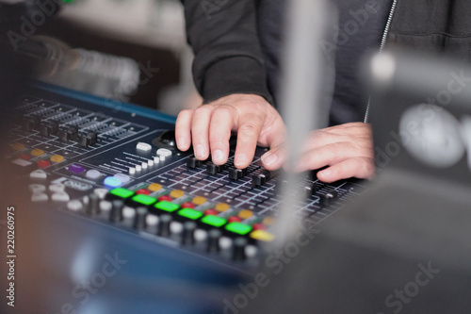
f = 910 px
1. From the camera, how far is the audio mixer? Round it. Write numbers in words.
Four feet
